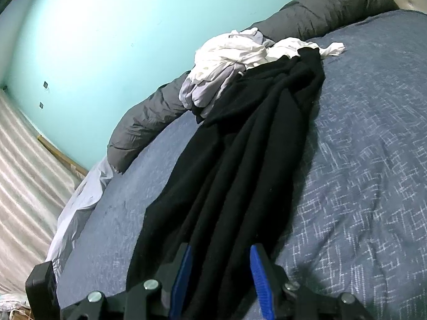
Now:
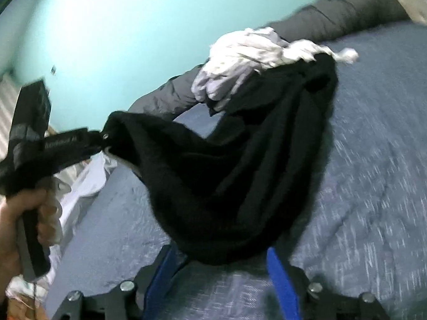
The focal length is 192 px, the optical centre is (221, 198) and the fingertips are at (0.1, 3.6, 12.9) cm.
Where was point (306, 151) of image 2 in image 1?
[286, 157]
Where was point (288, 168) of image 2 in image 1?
[263, 180]
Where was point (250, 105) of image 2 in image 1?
[228, 111]
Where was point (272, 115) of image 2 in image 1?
[251, 120]
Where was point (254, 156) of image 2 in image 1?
[231, 169]
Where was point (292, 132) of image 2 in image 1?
[270, 137]
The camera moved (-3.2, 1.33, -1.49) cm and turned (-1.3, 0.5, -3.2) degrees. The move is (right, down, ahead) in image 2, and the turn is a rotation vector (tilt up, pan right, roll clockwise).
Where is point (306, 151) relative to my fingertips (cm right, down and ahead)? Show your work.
In image 1: (286, 157)
Lens distortion: too large to triangulate
Depth by eye ≈ 19.5 cm
Right of the camera ≈ 9.5 cm
Down from the camera ≈ -5.3 cm
From the fingertips = (right, down, depth) - fingertips = (9.5, -5.3, 19.5) - (0.1, 3.6, 12.9) = (9.4, -8.9, 6.6) cm
Between the fingers? no
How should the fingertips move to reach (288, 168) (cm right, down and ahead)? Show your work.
In image 1: (263, 180)
Lens distortion: too large to triangulate
Depth by eye ≈ 19.4 cm
Right of the camera ≈ 7.1 cm
Down from the camera ≈ -3.2 cm
From the fingertips = (right, down, depth) - fingertips = (7.1, -3.2, 19.4) - (0.1, 3.6, 12.9) = (7.0, -6.8, 6.5) cm
Between the fingers? no
